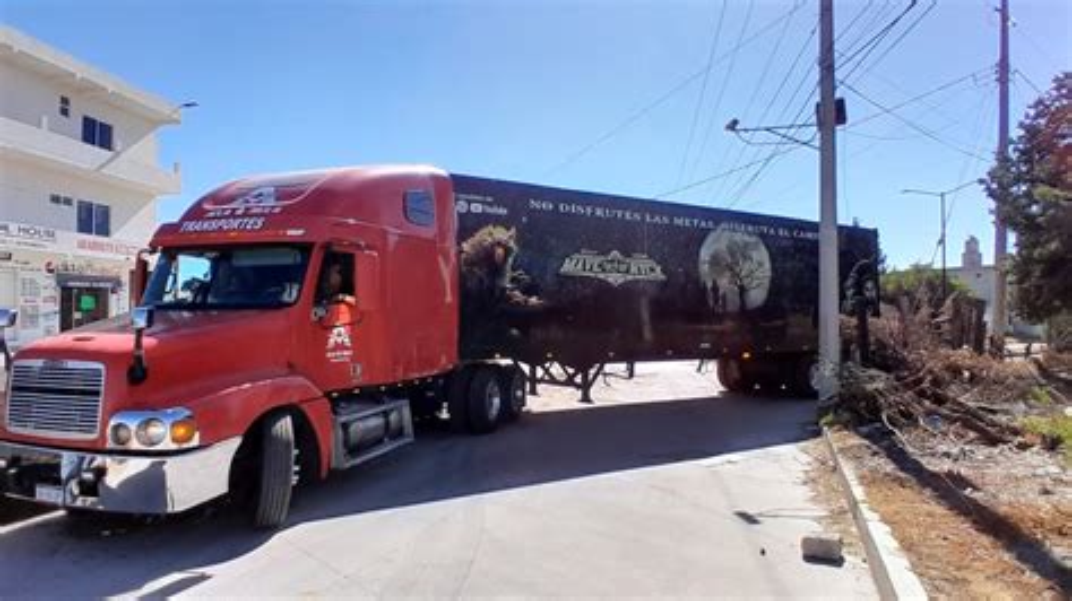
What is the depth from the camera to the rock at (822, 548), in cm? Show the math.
Edge pixels: (800, 546), (842, 551)
Physical size across the line of sight ≈ 32.8 cm
Apparent size = √((842 − 800)² + (551 − 546)²) = 42 px
Focal length ≈ 860 px
Distance from the camera = focal length × physical size / apparent size = 860 × 32.8 / 42 = 671.6 cm
